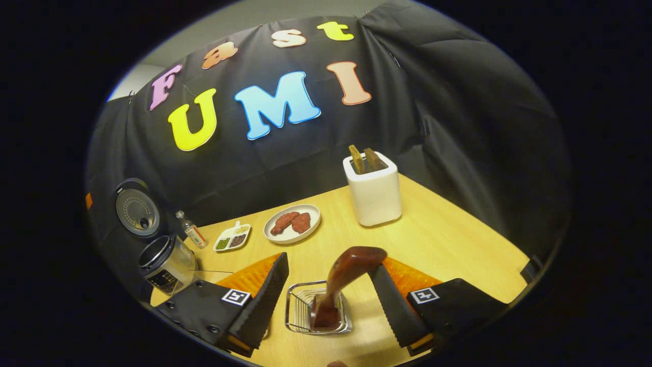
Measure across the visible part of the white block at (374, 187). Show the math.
Real size ≈ 11.0 cm
Edges: (352, 193), (398, 181)
Size in the image = √((398 - 352)² + (193 - 181)²) = 48 px
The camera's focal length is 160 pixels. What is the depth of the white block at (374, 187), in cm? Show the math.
Distance from the camera = focal length · real size / size in the image = 160 · 11.0 / 48 = 36.7 cm
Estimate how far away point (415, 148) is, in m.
0.813
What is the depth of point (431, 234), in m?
0.305
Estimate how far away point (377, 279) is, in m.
0.106
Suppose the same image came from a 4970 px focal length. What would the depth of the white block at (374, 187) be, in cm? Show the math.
Distance from the camera = focal length · real size / size in the image = 4970 · 11.0 / 48 = 1139.0 cm
